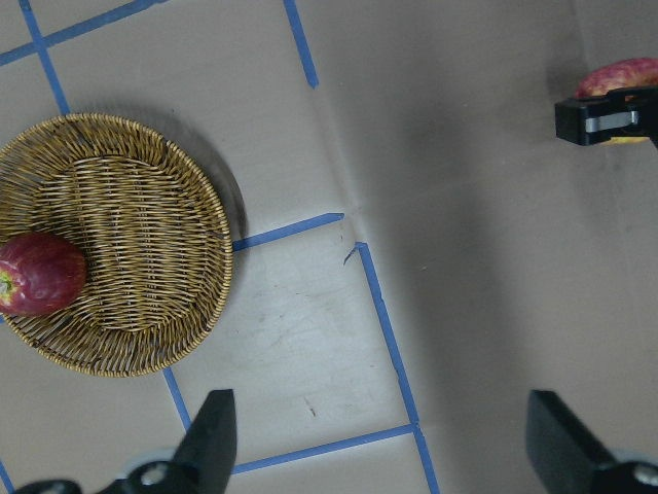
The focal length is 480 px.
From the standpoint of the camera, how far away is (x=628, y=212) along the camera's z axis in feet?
1.468

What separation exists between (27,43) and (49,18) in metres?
0.034

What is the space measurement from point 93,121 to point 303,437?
1.236 ft

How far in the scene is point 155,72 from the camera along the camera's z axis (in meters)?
0.449

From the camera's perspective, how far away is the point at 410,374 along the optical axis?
1.625 ft

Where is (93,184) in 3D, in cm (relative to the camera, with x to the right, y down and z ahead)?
(-24.0, -6.0, 47.0)

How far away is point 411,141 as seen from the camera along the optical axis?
0.447 metres

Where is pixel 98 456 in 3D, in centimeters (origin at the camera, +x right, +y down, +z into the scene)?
(-27.1, 23.7, 54.1)

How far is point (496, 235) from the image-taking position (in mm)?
460

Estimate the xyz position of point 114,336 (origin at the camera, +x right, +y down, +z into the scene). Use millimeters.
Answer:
(-231, 93, 496)

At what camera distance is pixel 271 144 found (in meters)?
0.456

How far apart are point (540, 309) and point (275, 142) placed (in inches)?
12.00

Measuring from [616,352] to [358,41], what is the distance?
39.1 centimetres

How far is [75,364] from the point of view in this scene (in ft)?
1.564

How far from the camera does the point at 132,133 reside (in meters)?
0.433

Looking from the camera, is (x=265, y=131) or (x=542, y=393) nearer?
(x=542, y=393)

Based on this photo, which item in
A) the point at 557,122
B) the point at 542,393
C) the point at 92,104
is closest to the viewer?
the point at 542,393

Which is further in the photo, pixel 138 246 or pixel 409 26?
pixel 138 246

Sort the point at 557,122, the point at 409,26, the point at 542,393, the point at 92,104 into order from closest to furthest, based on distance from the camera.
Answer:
the point at 542,393, the point at 557,122, the point at 409,26, the point at 92,104

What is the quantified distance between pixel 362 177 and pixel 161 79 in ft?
0.686

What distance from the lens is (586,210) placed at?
1.475ft

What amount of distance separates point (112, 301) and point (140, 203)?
10.8 centimetres
